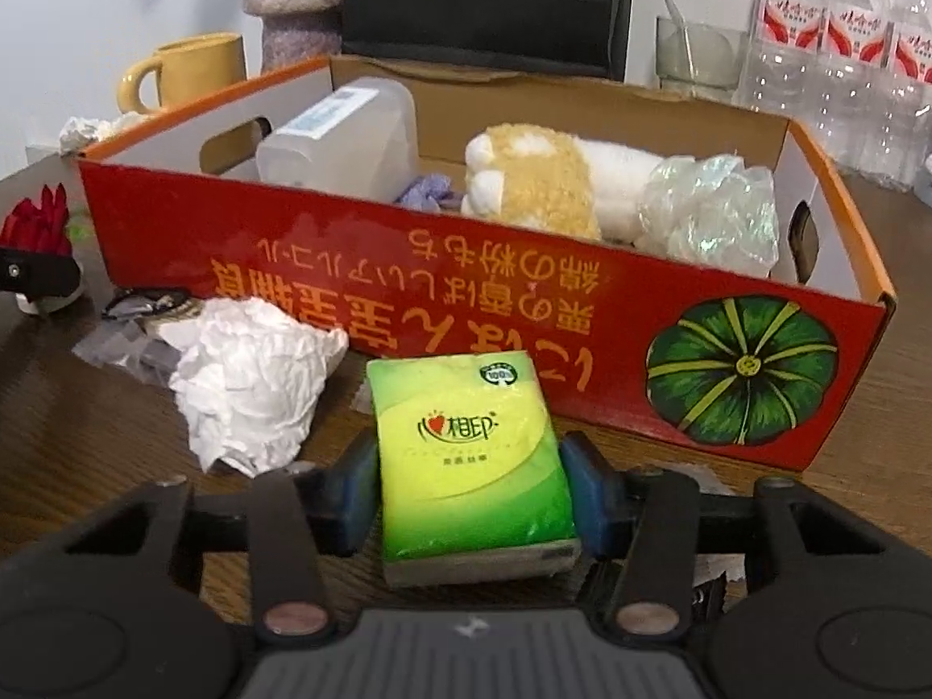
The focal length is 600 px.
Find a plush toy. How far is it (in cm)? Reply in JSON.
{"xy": [560, 195], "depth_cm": 23.4}
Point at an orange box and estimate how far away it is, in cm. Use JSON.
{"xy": [703, 358], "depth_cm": 17.0}
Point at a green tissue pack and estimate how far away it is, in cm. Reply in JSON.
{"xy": [474, 481], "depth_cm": 12.6}
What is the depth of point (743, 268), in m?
0.24
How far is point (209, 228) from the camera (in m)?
0.22
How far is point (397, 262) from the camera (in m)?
0.19
